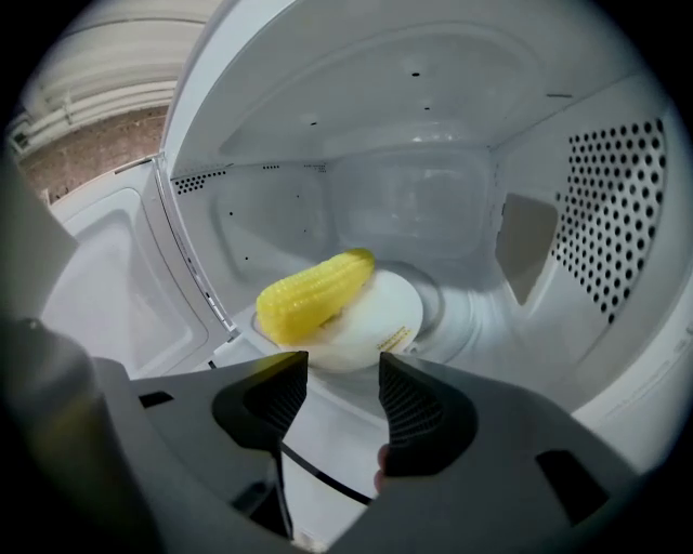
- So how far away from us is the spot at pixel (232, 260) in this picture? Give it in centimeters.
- 18.0 centimeters
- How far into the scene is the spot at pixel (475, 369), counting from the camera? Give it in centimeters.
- 10.1 centimeters
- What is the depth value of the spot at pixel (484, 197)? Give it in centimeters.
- 18.2 centimeters
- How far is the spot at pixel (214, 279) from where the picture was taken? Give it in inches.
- 6.4 inches
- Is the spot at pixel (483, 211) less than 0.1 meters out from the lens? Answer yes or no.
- no
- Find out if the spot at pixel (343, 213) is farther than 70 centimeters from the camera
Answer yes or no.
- no
